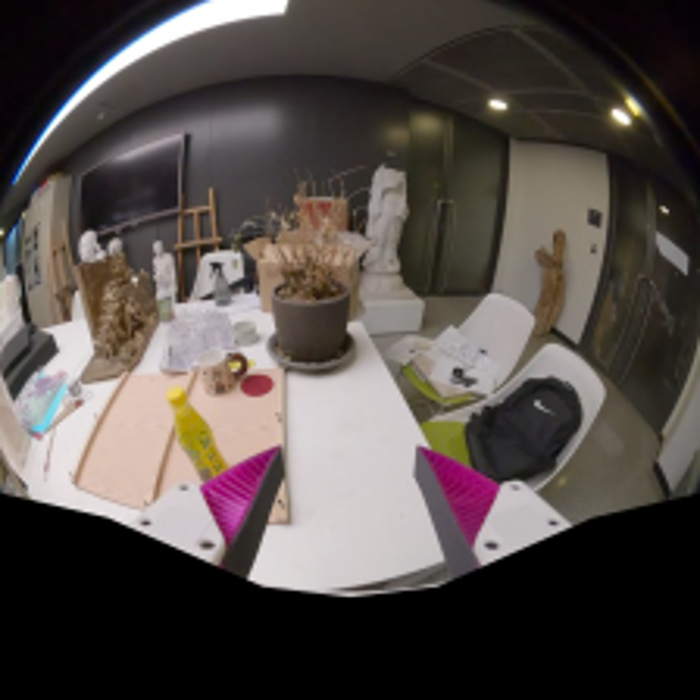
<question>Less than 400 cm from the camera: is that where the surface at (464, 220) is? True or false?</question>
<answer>True.</answer>
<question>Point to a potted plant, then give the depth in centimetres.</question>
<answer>(310, 304), 68 cm</answer>
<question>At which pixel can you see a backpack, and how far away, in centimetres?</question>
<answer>(526, 429), 76 cm</answer>
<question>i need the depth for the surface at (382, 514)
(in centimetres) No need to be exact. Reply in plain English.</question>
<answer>The camera is separated from the surface at (382, 514) by 42 cm.</answer>
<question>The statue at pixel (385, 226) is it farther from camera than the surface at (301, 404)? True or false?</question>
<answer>True.</answer>
